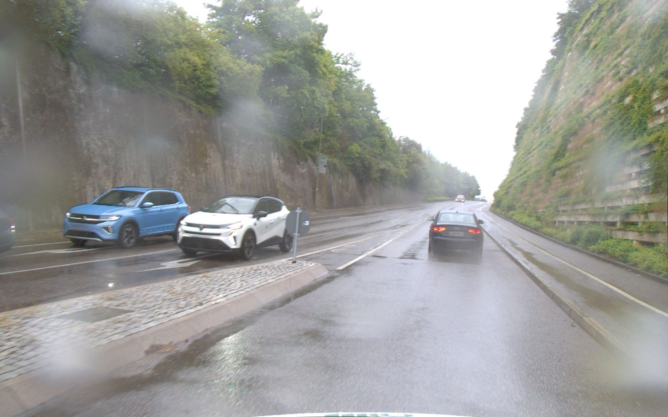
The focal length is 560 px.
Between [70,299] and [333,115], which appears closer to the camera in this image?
[70,299]

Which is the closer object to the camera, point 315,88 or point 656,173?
point 656,173

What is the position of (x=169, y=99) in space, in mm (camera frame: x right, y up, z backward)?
(-7225, 4282, -23955)

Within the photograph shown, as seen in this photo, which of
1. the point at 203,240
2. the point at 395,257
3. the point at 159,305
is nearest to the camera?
the point at 159,305

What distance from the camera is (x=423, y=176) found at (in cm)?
7932

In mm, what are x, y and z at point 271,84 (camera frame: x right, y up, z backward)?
(-4526, 7667, -37312)

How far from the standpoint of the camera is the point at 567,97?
43.5m

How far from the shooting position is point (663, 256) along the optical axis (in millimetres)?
13694

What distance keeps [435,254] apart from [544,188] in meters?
24.0

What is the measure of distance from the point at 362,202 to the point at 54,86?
37.4m

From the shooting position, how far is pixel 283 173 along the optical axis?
3527 cm

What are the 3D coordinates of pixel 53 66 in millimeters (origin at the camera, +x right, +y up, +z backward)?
(-9114, 4219, -17922)

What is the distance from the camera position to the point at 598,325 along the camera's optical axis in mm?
7438

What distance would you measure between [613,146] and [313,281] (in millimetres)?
18500

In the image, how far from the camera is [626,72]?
2843 centimetres

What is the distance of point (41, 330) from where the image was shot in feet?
17.7

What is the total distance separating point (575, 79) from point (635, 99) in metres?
20.4

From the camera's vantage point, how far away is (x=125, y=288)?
27.1 feet

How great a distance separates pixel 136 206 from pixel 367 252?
6.66 m

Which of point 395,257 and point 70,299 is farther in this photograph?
point 395,257

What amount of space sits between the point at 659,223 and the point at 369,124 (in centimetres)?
4070

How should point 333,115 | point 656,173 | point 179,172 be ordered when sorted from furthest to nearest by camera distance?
point 333,115 → point 179,172 → point 656,173

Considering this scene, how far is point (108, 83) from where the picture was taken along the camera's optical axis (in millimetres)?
20279
